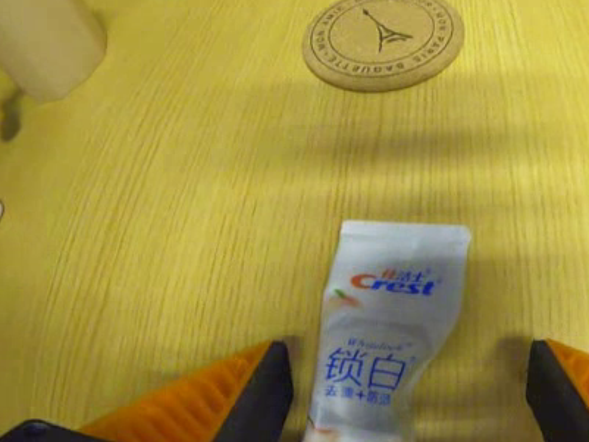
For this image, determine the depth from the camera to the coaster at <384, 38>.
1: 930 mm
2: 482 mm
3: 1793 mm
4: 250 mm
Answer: 4
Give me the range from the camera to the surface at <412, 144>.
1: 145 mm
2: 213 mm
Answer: 2
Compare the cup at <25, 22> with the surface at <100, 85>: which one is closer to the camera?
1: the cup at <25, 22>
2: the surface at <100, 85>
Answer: 1
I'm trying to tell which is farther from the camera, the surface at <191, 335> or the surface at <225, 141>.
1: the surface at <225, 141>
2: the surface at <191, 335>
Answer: 1
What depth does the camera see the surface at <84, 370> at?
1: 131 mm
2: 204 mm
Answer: 2
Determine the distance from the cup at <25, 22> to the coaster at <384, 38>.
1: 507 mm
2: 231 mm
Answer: 2
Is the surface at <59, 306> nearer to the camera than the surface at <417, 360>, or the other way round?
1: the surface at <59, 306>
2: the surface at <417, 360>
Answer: 2
